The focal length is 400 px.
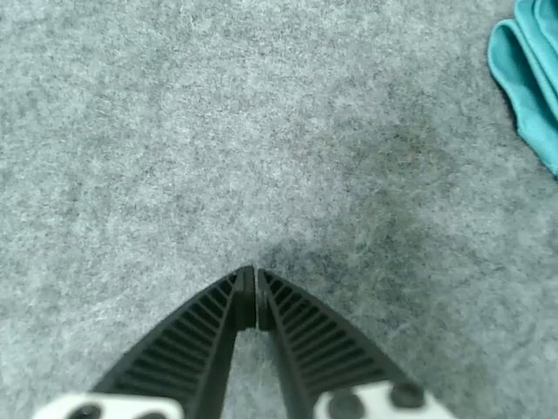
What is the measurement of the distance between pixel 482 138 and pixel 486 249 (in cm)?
4.8

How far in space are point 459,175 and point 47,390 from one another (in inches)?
7.53

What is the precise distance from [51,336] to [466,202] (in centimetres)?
18.0

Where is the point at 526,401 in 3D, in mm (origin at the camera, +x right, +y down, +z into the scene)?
(110, 85, 171)

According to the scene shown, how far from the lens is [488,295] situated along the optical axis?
0.170m

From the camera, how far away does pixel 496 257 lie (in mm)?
171

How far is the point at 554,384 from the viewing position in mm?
171

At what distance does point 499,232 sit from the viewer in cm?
17.2

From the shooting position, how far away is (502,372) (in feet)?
0.556

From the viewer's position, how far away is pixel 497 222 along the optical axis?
17.2 cm

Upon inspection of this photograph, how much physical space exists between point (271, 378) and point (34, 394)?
0.094m

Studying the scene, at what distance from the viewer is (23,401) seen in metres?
0.157

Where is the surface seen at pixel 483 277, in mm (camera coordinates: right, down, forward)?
(90, 31, 170)

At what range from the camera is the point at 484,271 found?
0.171m

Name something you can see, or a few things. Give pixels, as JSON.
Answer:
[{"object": "teal shirt", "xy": [533, 78]}]
